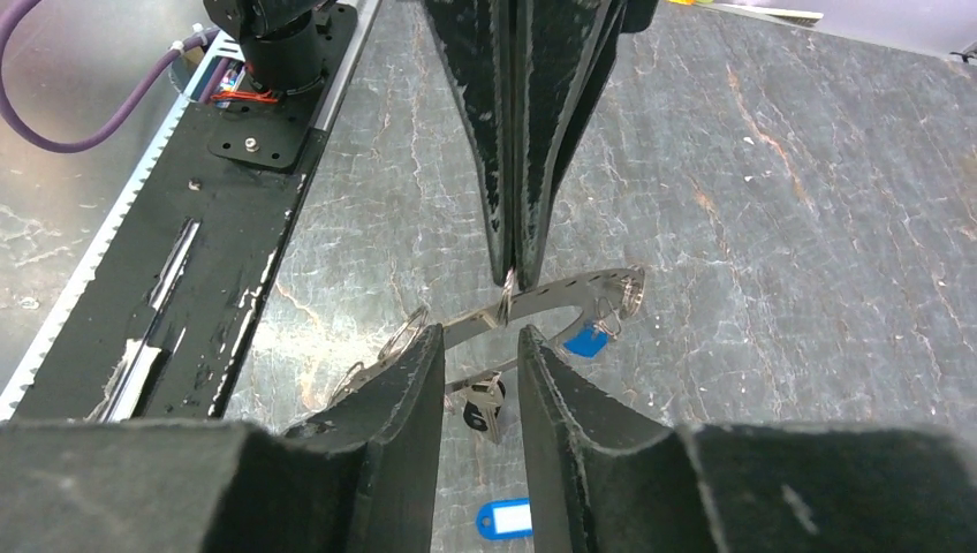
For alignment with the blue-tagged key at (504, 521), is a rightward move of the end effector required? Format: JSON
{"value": true}

